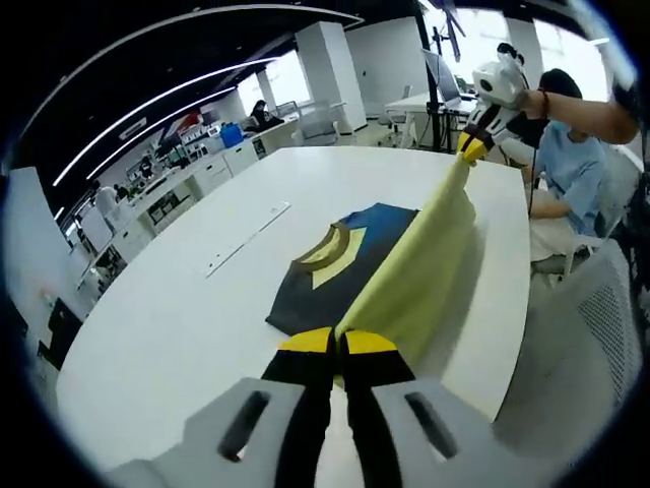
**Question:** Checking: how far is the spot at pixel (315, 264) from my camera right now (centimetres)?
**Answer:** The depth is 37.2 centimetres.

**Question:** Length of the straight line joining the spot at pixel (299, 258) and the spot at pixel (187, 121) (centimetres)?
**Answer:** Approximately 695.4 centimetres.

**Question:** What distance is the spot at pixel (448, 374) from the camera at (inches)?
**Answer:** Depth: 7.4 inches.

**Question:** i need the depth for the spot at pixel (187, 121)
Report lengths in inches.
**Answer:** The camera is 178.5 inches from the spot at pixel (187, 121).

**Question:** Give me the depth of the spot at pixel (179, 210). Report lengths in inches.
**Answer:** Its depth is about 134.6 inches.

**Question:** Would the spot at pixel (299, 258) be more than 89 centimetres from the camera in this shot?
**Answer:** No.

